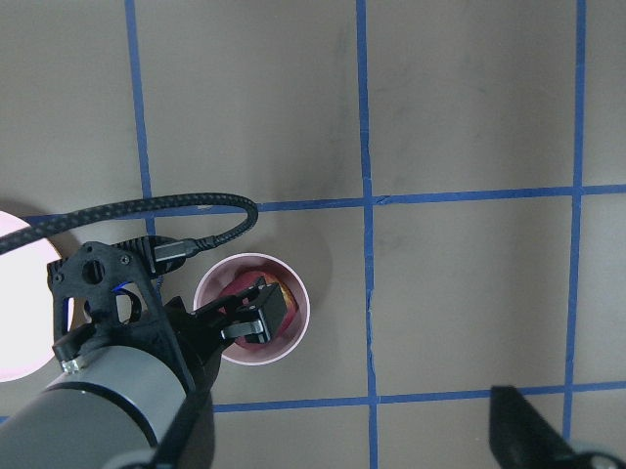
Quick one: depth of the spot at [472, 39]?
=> 19 inches
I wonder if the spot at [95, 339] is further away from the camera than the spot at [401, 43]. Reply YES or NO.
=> NO
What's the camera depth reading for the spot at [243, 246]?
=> 20 inches
